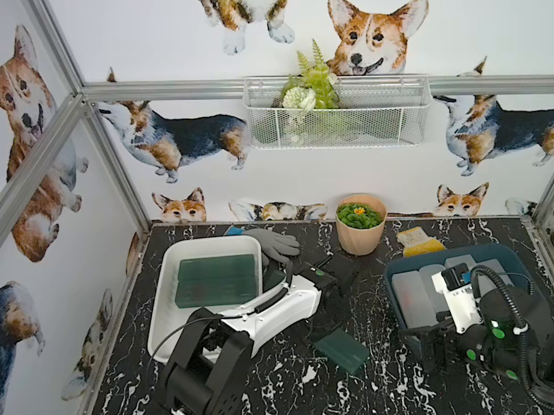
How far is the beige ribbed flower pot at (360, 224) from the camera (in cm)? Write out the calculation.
Edge pixels: (336, 224), (384, 224)
Real size ≈ 12.5 cm
Size in pixels = 384 - 336 = 48 px
Focal length ≈ 420 px
Depth = focal length × real size / size in pixels = 420 × 12.5 / 48 = 109.4 cm
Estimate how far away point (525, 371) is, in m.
0.48
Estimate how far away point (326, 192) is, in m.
1.23
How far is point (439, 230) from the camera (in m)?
1.23
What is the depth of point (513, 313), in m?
0.46
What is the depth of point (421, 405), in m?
0.89
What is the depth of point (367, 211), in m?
1.10
